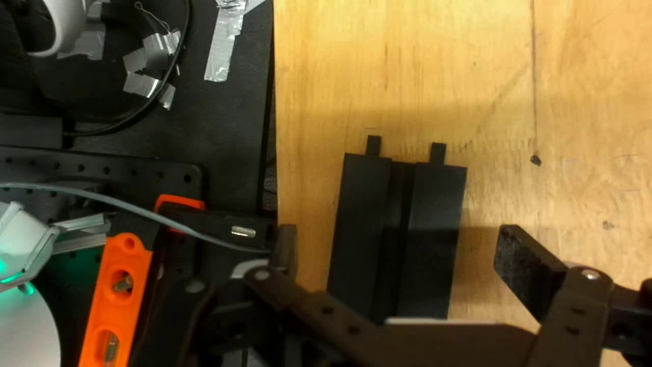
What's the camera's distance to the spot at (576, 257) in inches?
7.7
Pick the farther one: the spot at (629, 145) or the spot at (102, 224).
spot at (102, 224)
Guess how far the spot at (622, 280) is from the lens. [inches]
7.5
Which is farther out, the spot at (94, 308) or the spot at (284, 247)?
spot at (94, 308)
